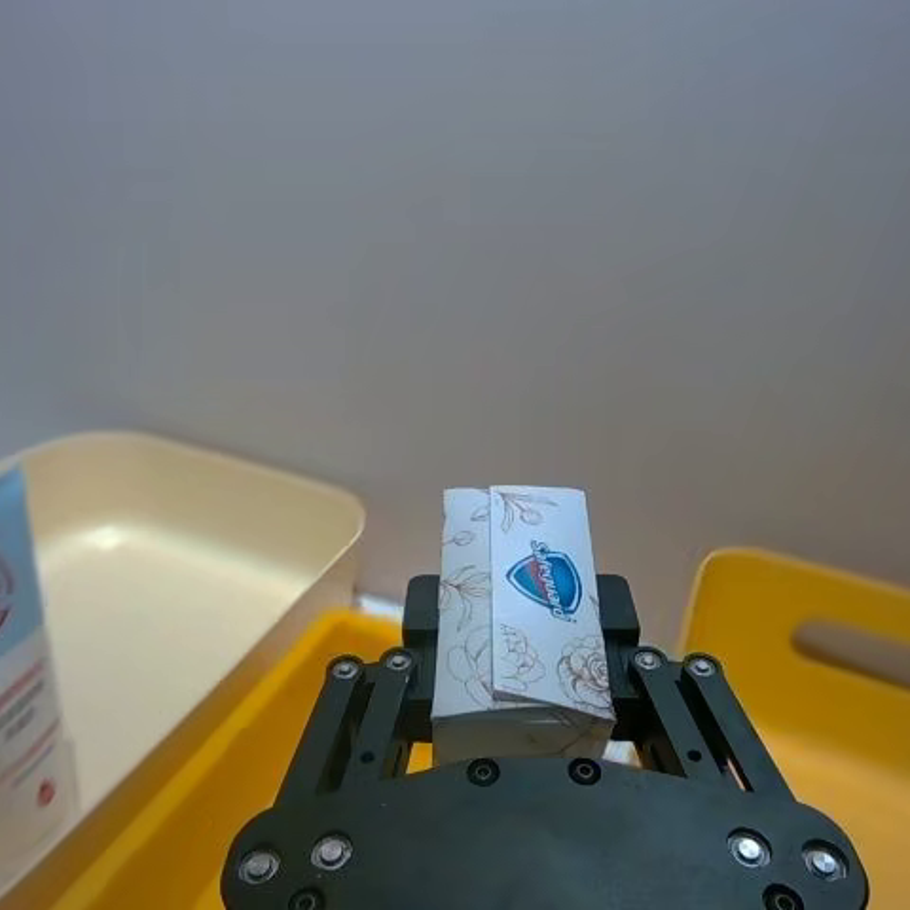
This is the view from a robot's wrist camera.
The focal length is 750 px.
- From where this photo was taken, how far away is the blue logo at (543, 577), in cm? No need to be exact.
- 16 centimeters
